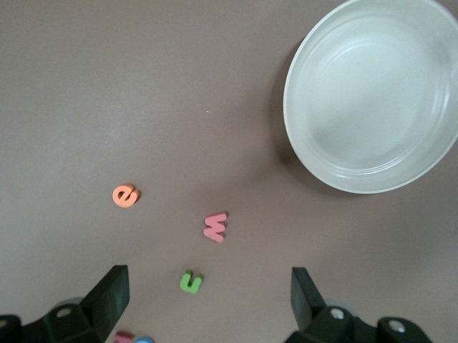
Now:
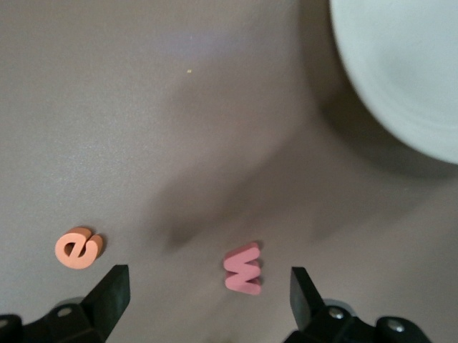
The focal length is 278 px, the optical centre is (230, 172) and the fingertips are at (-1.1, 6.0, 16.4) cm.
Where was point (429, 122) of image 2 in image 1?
[330, 164]
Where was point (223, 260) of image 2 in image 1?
[205, 218]
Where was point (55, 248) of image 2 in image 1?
[112, 193]
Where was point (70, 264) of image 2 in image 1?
[119, 203]
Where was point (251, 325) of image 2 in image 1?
[213, 260]
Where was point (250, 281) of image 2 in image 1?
[218, 233]
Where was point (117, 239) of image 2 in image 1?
[147, 194]
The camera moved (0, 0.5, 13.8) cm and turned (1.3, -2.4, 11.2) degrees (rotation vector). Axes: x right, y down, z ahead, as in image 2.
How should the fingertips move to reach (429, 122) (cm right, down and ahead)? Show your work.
Same point in image 1: (330, 164)
Lens distortion: small
Corrected for the turn = (330, 164) rotated by (-1.3, 2.4, -11.2) degrees = (340, 149)
Parallax in x = 340 - 429 = -89 px
Pixels from centre = 340 - 230 = 110 px
Depth = (focal length · move right - pixels from centre · move ahead) / parallax = (278 · 0 - 110 · 13.8) / (-89) = (0 - 1518) / (-89) = -1518 / (-89) = 17.1 cm
Right of the camera ≈ 12.4 cm
Down from the camera ≈ -3.1 cm
From the fingertips = (right, down, depth) - fingertips = (12.4, -3.1, 17.1) - (-1.1, 6.0, 16.4) = (13.5, -9.1, 0.7) cm
Would closing now pinch that exact spot? no
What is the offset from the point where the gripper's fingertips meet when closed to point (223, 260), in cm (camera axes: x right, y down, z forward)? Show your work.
Same point in image 1: (205, 218)
Lens distortion: small
Corrected for the turn = (205, 218) rotated by (-1.3, 2.4, -11.2) degrees = (227, 227)
Parallax in y = 227 - 260 = -33 px
Pixels from centre = 227 - 172 = 55 px
Depth = (focal length · move down - pixels from centre · move ahead) / parallax = (278 · 0.5 - 55 · 13.8) / (-33) = (139 - 759) / (-33) = -620 / (-33) = 18.8 cm
Right of the camera = (x - centre x) · depth / focal length = (223 - 230) · 18.8 / 278 = -0.5 cm
Down from the camera = (y - centre y) · depth / focal length = (260 - 172) · 18.8 / 278 = 6.0 cm
From the fingertips = (right, down, depth) - fingertips = (-0.5, 6.0, 18.8) - (-1.1, 6.0, 16.4) = (0.6, 0.0, 2.4) cm
Would closing now pinch that exact spot? no
